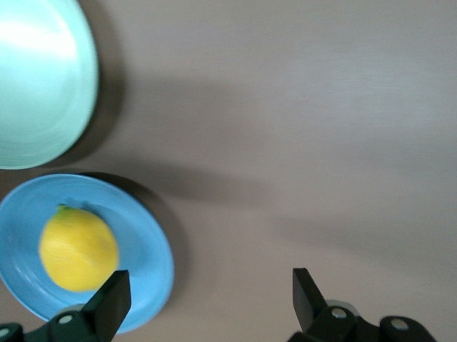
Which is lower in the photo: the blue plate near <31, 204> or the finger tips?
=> the finger tips
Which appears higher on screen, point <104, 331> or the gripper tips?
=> the gripper tips
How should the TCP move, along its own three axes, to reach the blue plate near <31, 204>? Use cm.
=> left 20.0 cm; up 1.0 cm; forward 13.1 cm
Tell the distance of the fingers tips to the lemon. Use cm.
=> approx. 16.5 cm
